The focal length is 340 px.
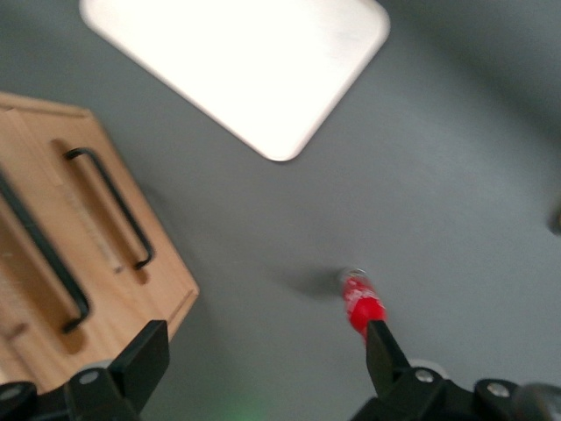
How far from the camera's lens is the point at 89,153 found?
0.41 metres

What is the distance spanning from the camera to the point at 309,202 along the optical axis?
1.804ft

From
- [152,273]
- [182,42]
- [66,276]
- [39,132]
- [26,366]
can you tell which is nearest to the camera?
[26,366]

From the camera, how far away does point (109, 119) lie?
0.53 metres

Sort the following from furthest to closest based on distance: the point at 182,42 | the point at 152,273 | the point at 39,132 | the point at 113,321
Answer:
1. the point at 182,42
2. the point at 152,273
3. the point at 39,132
4. the point at 113,321

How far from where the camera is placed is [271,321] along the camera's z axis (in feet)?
1.96

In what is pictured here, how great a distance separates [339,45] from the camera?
0.50 m

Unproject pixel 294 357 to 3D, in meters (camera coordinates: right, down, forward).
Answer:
(0.017, 0.266, 0.610)

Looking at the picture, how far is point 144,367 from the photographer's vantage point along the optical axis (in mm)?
119

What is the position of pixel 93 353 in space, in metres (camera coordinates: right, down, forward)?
(-0.179, 0.133, 0.312)

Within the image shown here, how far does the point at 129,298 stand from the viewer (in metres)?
0.40

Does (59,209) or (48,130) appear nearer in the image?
(59,209)

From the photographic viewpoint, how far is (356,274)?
56.6cm

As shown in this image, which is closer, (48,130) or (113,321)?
(113,321)

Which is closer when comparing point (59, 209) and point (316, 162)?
point (59, 209)

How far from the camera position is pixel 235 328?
0.60 m

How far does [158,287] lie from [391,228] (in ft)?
1.22

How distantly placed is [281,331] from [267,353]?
51 mm

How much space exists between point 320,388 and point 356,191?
0.37 m

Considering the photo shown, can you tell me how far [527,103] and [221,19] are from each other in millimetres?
479

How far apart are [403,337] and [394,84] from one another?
428 mm

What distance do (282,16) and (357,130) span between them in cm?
20.0

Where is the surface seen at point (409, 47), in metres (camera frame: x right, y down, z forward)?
(0.186, -0.242, 0.498)
